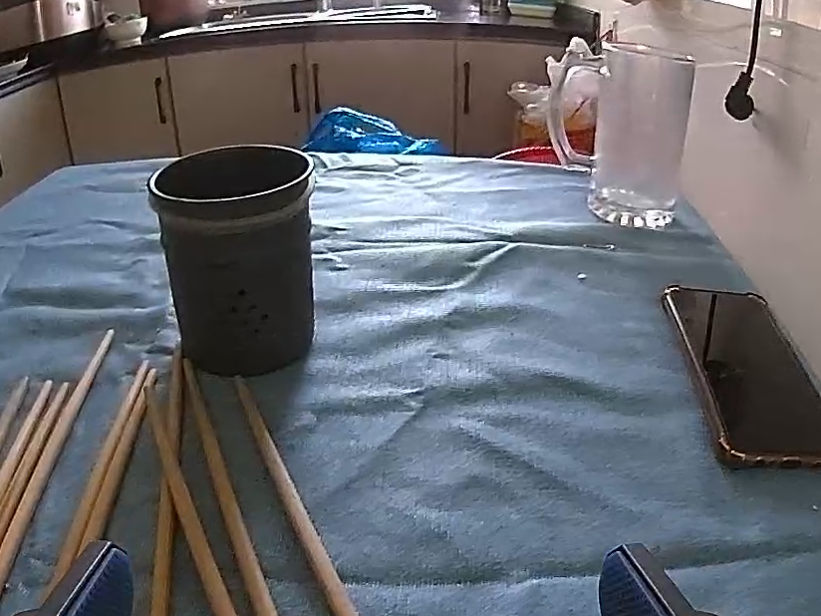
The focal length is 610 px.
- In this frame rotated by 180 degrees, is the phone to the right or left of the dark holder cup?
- Left
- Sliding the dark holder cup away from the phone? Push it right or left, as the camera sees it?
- Left
